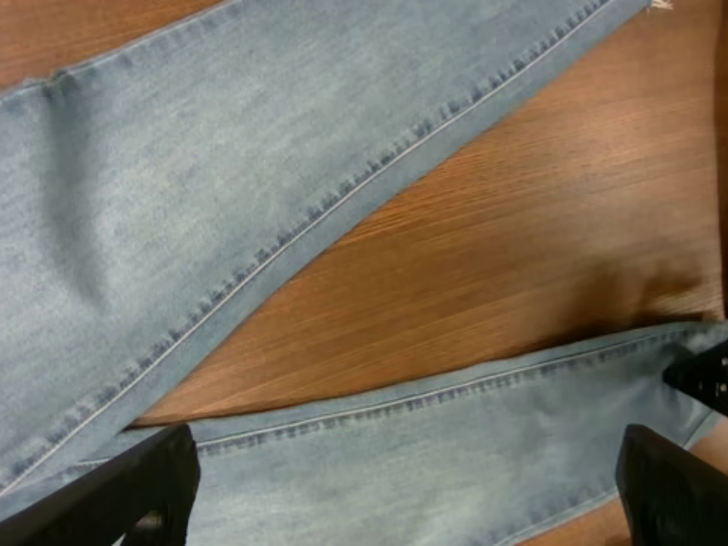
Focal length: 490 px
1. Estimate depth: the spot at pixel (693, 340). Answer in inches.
~16.6 inches
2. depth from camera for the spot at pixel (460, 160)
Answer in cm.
~37.8 centimetres
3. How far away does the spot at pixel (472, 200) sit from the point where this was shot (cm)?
~38.2 centimetres
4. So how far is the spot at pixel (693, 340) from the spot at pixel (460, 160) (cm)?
~27.7 centimetres
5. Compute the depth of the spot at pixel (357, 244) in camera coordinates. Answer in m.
~0.371 metres
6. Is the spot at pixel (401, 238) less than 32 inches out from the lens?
Yes
